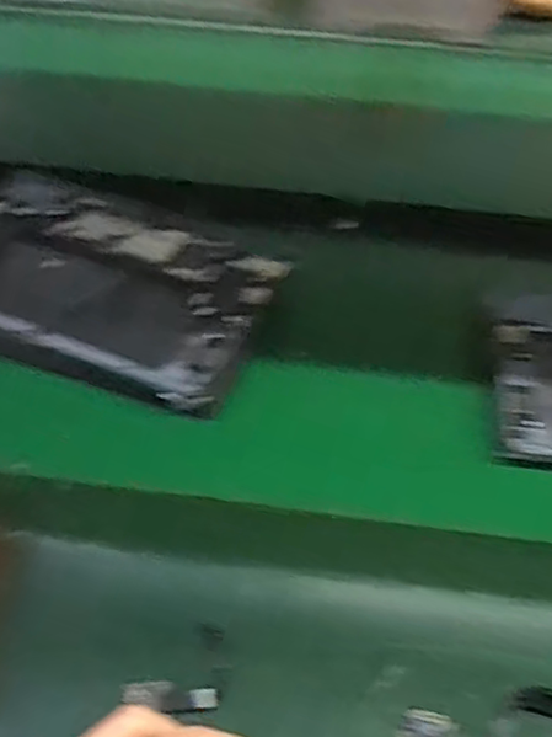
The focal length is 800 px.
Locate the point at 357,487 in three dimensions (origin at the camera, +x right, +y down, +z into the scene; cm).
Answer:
(6.8, 10.3, 66.0)

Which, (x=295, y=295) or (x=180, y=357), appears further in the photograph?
(x=295, y=295)

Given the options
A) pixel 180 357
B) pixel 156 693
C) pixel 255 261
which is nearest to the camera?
pixel 156 693

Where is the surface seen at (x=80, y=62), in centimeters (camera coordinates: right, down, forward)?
(-28.9, -43.9, 125.4)

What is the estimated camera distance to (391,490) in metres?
0.658

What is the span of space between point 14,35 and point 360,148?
0.551 m

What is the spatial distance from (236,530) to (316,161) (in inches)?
40.90

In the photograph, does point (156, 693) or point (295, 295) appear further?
point (295, 295)

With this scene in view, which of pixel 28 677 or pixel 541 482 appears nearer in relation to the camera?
pixel 28 677

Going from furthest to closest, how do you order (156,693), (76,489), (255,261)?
(255,261) → (76,489) → (156,693)

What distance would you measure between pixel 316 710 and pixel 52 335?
312mm

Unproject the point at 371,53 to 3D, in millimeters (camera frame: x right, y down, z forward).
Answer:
(144, -461, 1284)

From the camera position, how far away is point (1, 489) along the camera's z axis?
472 millimetres

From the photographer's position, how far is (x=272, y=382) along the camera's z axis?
2.129 ft

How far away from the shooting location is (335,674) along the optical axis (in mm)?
400

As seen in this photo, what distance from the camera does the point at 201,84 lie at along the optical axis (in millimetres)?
1316

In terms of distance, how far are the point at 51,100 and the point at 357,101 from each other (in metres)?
0.473

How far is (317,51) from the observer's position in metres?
1.295

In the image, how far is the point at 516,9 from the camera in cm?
98.0

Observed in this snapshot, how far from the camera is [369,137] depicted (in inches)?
53.68

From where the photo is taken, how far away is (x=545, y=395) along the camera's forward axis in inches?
21.35

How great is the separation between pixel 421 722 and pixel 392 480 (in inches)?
11.20

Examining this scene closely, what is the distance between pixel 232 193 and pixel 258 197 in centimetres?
2.8
